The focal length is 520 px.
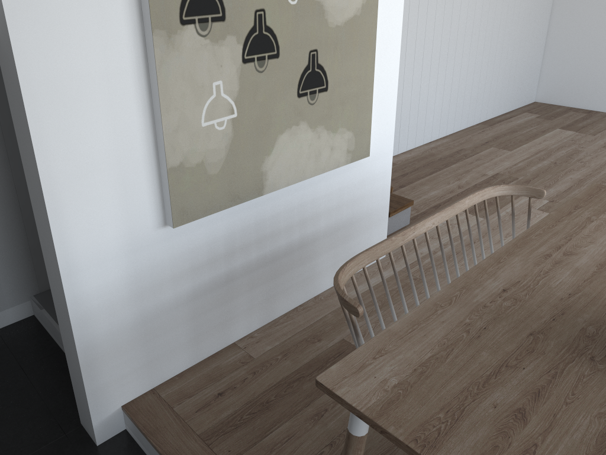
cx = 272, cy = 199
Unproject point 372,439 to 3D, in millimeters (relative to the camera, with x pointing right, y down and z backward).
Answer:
(414, 987, -2155)

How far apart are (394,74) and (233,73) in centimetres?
122

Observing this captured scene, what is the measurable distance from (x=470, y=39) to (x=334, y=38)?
3.88 meters

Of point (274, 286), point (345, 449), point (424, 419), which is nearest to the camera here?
point (424, 419)

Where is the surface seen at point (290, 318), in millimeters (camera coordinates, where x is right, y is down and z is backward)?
(99, 663, -2918)

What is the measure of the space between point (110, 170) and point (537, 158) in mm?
4597

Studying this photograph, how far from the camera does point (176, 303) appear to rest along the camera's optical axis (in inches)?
94.4

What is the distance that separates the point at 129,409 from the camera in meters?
2.34

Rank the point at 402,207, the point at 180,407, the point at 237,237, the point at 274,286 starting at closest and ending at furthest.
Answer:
the point at 180,407 → the point at 237,237 → the point at 274,286 → the point at 402,207

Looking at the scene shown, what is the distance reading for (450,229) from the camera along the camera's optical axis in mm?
2296

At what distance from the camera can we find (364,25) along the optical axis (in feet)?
8.62

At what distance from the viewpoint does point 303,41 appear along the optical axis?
93.8 inches

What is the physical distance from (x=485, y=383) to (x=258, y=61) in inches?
59.5

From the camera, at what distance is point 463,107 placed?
6.08 m

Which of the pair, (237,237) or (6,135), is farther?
(6,135)

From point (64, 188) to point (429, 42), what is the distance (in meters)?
4.36

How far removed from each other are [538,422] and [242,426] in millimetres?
1302

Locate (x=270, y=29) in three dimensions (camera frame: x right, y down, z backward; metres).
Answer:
(-0.01, -0.73, -2.23)

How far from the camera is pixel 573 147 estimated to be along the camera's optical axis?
5496 mm

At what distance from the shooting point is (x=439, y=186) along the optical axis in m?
4.61

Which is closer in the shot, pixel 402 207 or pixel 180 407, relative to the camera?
pixel 180 407

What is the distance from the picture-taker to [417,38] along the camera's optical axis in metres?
5.10

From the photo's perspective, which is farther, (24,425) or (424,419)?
(24,425)
